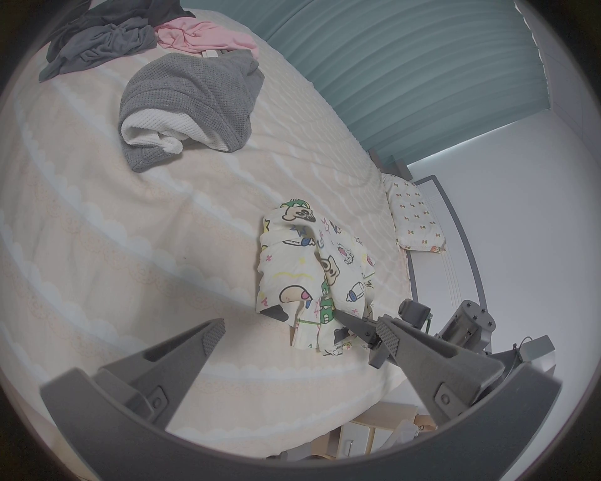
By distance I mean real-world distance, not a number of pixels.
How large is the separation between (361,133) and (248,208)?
5.212ft

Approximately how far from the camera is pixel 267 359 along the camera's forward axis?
6.24 inches

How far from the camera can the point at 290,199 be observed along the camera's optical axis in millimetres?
268

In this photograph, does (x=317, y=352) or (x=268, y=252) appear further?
(x=317, y=352)

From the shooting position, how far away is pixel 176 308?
0.376 ft

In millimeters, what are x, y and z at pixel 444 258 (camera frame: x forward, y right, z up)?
(871, 984, -121)

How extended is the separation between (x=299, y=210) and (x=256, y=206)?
0.205 feet

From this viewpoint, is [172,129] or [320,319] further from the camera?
[320,319]

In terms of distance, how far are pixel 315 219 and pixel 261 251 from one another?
0.08 metres

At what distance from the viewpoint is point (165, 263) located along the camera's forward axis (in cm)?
11.9

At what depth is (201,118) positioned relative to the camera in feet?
0.44

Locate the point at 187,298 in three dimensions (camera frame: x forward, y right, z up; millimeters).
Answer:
(125, -101, -53)

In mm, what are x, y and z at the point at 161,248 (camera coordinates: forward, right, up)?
(120, -125, -7)

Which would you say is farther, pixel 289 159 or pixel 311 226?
pixel 289 159

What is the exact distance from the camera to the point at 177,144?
0.13m

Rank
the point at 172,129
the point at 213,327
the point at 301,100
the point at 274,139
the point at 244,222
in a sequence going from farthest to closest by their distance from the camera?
1. the point at 301,100
2. the point at 274,139
3. the point at 244,222
4. the point at 172,129
5. the point at 213,327

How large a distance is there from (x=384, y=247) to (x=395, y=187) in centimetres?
71.6

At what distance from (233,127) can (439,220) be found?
1429 mm

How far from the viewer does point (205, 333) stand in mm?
71

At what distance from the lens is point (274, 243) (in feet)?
0.59

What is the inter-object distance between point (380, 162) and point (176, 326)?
1.87 meters

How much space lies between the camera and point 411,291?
0.89m

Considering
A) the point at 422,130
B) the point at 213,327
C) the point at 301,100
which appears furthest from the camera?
the point at 422,130
